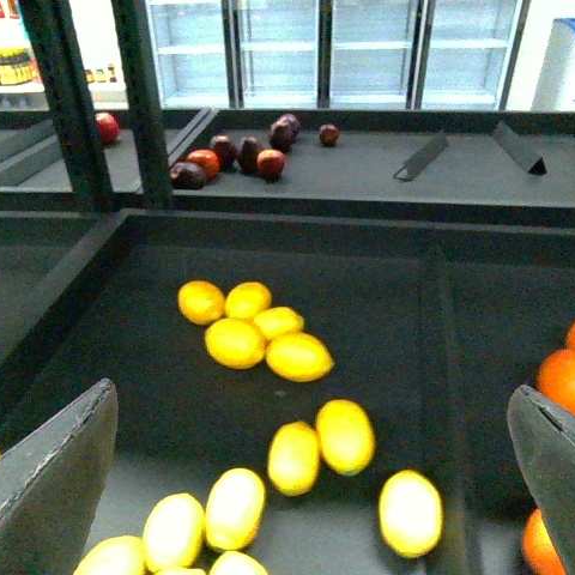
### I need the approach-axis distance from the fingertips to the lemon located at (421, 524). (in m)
0.197 m

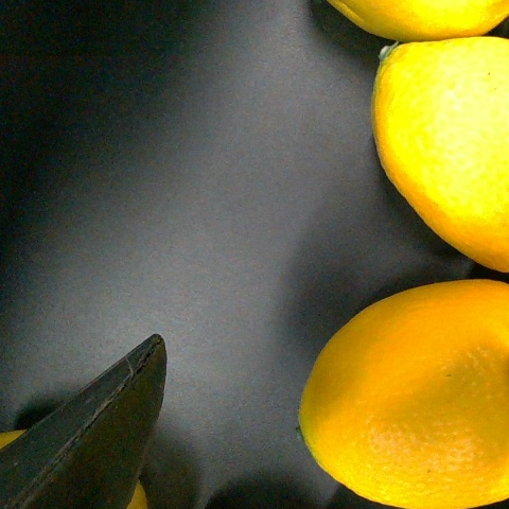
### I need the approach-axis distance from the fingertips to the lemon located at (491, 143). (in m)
0.029 m

